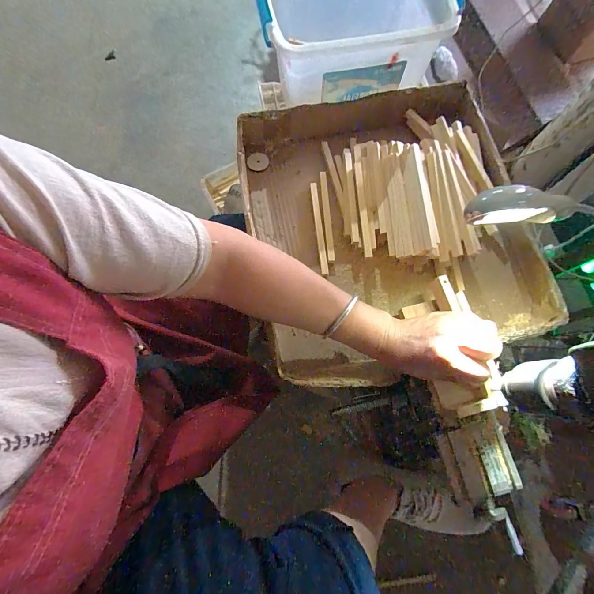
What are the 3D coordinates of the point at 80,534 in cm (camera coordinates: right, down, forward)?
(-15.0, 16.4, 21.9)

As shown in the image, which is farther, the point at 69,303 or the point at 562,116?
the point at 562,116

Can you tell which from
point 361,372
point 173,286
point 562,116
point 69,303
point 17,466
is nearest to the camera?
point 17,466

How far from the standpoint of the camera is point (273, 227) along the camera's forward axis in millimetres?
509

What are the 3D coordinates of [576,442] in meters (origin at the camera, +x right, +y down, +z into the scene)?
(0.815, 0.425, 0.922)

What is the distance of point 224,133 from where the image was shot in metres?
1.34

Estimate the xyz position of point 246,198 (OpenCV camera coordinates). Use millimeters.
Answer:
(-76, -147, 471)

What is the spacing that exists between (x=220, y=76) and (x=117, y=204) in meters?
1.47

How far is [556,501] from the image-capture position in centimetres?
89.9

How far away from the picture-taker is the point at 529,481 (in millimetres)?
955

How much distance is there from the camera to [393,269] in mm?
491

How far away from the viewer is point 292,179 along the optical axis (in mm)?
538

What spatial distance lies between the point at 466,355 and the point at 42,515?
37.6 cm

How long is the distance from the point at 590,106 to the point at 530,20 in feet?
3.64

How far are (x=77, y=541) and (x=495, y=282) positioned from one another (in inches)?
22.01

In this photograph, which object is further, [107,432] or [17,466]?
[107,432]

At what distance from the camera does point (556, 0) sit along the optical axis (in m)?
1.32

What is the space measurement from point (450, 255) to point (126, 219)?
0.41m

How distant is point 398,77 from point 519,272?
1.182 feet

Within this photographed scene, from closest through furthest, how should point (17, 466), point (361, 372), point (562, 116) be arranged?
point (17, 466), point (361, 372), point (562, 116)

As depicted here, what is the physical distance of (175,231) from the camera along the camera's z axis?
0.28 metres

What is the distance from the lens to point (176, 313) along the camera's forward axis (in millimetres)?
521
